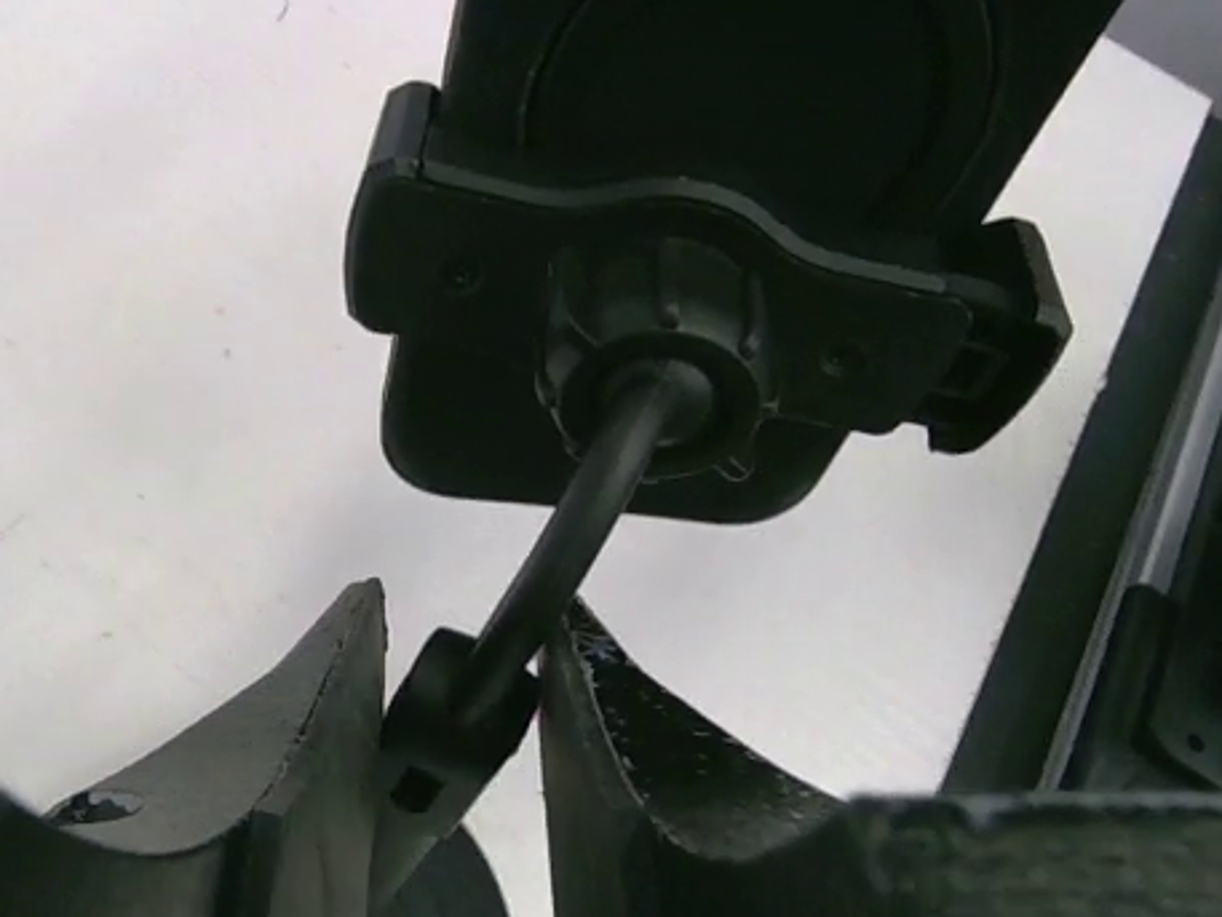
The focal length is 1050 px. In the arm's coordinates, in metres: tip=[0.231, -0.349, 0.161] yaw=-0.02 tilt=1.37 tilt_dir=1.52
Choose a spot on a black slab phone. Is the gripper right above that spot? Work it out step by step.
Black slab phone: at (734, 97)
Spot straight below the gripper: (368, 806)
Offset right in the image ≈ 0.022 m
Offset up in the image ≈ 0.041 m
Image right, in the arm's axes = (cos(yaw), sin(yaw)) = (cos(-0.02), sin(-0.02)) = (1.000, -0.020)
Image up, in the arm's axes = (-sin(yaw), cos(yaw)) = (0.020, 1.000)
Move = offset right × image right + offset up × image up = 0.022 × (1.000, -0.020) + 0.041 × (0.020, 1.000) = (0.023, 0.041) m
Target = tip + move = (0.231, -0.349) + (0.023, 0.041) = (0.254, -0.308) m
Distance to move = √(0.023² + 0.041²) = 0.047 m
Lined up (within 0.02 m)? 0.047 ≥ 0.02, so no
